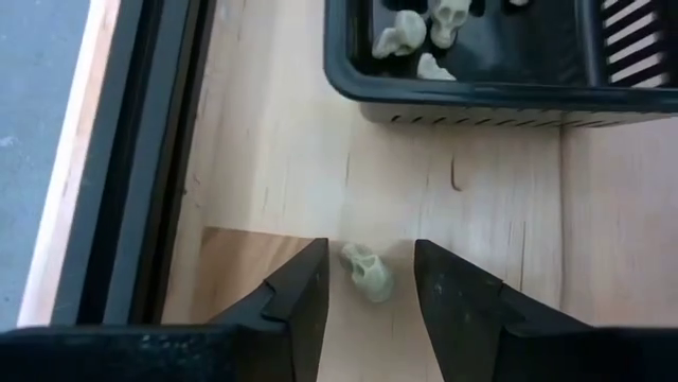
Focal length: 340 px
**Assuming x increases rightward, does the black bin near <477, 90> have a smaller x-coordinate than the image's centre pixel?**
no

**Seen through the front of a slide of this image, which side holds the black bin near <477, 90>, right or left?**
right

